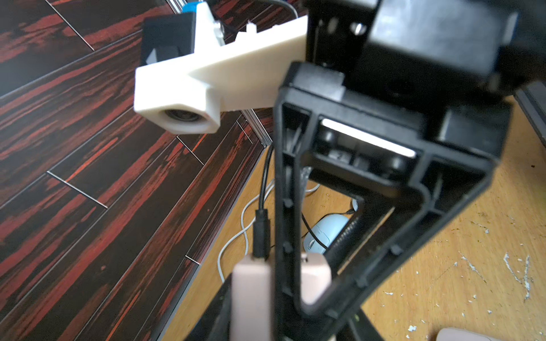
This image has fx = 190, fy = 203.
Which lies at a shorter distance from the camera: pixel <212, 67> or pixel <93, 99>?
pixel <212, 67>
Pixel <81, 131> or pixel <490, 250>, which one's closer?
pixel <490, 250>
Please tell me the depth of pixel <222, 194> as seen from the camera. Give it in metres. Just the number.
0.649
